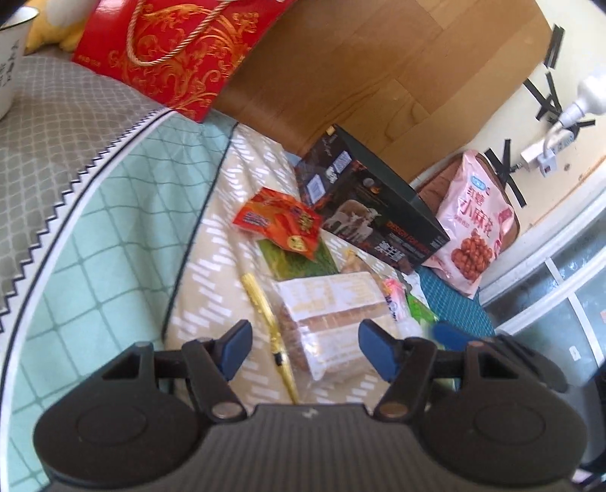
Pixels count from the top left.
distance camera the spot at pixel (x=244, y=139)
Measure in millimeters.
Roughly 306 millimeters
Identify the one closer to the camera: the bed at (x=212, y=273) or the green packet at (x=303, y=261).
The bed
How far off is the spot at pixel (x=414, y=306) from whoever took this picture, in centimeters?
Roughly 30.4 centimeters
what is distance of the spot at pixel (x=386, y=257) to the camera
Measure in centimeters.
Roughly 35.8 centimeters
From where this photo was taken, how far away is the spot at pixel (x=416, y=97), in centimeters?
Roughly 36.0 centimeters
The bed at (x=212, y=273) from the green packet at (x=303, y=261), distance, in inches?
Roughly 3.4 inches
